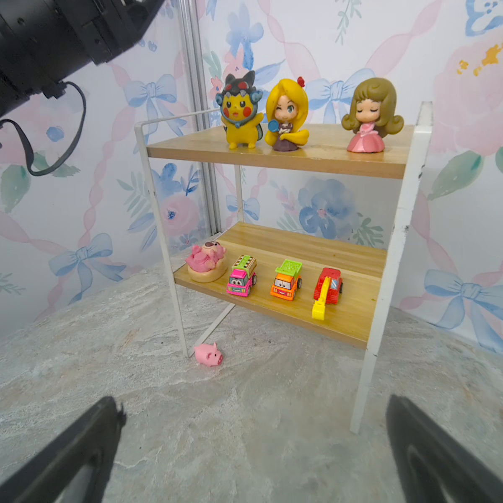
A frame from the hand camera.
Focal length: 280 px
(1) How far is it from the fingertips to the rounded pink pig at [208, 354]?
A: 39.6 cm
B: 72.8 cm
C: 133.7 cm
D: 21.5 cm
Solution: A: 39.6 cm
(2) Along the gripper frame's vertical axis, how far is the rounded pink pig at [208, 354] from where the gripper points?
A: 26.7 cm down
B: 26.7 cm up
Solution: A: 26.7 cm down
